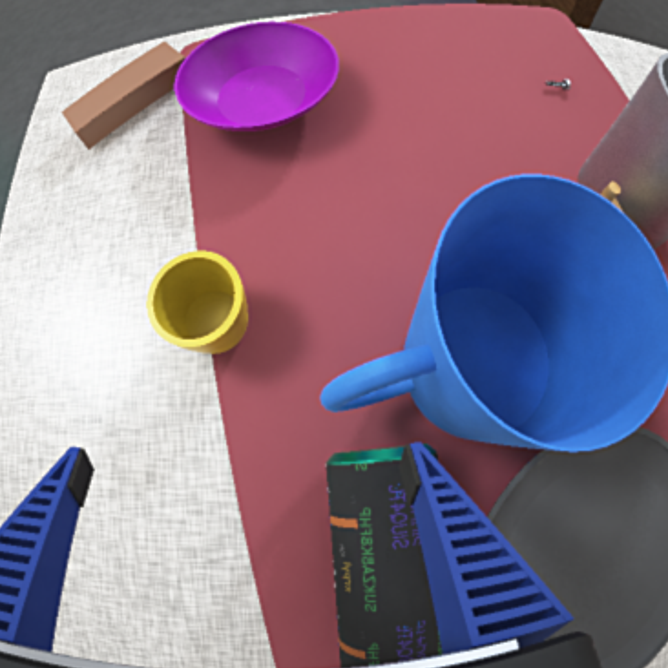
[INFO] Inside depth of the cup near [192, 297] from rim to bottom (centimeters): 4
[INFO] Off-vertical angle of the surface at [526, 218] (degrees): 3
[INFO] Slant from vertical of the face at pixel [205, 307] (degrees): 89
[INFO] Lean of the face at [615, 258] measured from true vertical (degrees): 3
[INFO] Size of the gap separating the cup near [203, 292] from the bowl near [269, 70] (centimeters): 9
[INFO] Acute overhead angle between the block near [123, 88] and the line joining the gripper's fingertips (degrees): 36
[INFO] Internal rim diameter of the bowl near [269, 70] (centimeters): 11
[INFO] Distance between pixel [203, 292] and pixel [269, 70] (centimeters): 18
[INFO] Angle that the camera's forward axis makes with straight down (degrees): 14
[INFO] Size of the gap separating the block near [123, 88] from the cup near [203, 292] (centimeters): 16
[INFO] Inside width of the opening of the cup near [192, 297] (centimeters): 4
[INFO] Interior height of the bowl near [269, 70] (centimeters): 3
